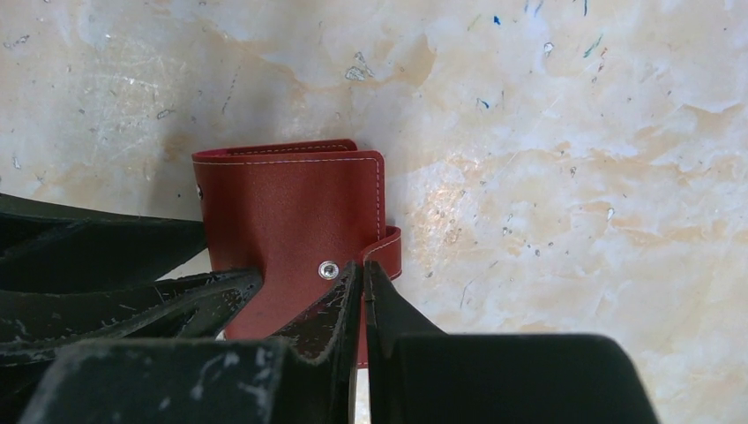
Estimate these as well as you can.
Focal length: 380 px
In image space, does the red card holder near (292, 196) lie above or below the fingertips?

above

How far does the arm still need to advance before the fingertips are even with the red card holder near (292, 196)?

2.5 cm

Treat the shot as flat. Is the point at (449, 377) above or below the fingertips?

below

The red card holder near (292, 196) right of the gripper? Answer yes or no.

no

